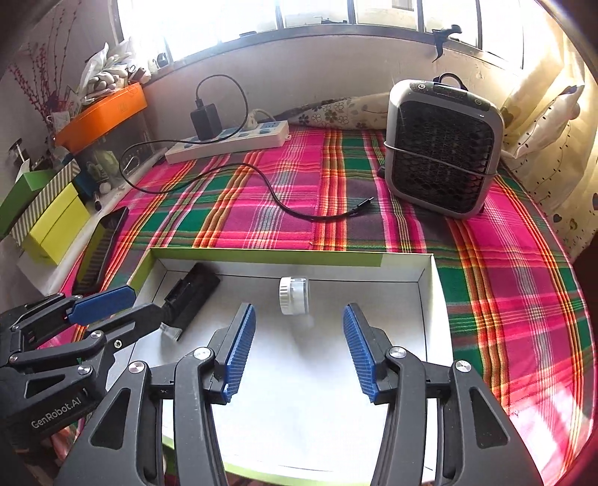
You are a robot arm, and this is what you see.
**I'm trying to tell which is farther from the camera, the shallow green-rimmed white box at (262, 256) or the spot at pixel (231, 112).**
The spot at pixel (231, 112) sits farther back.

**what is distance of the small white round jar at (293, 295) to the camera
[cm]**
I'd say 14.9cm.

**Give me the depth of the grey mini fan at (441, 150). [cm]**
Roughly 16.3cm.

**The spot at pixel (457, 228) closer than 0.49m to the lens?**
yes

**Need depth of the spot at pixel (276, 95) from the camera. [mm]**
I'd estimate 396mm.

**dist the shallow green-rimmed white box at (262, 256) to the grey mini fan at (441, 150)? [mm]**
Roughly 183mm in a straight line.

